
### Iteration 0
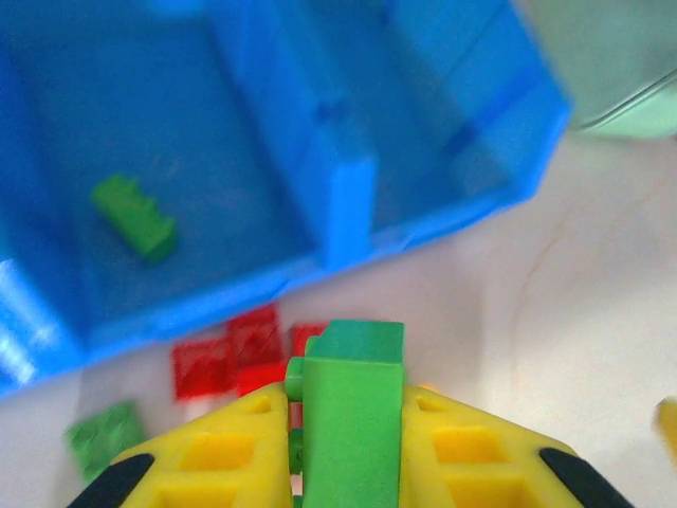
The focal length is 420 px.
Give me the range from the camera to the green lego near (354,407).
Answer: I'd estimate 7.6 cm.

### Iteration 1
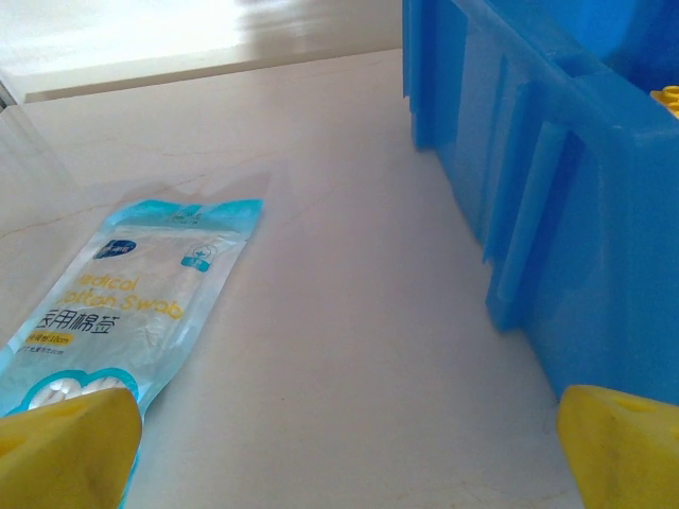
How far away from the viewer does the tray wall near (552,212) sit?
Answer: It's 12.4 cm away.
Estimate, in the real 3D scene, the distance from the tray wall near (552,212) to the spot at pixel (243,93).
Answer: 29.7 cm
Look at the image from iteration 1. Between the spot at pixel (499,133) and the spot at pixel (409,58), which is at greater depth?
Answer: The spot at pixel (409,58) sits farther back.
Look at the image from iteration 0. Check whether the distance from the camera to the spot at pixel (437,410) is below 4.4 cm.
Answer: No
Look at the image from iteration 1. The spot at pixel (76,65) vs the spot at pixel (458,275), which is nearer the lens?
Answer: The spot at pixel (458,275) is in front.
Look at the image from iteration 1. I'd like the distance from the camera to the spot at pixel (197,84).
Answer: The camera is 37.3 cm from the spot at pixel (197,84).
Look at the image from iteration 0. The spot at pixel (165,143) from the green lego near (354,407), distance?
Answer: Estimated: 26.2 cm.
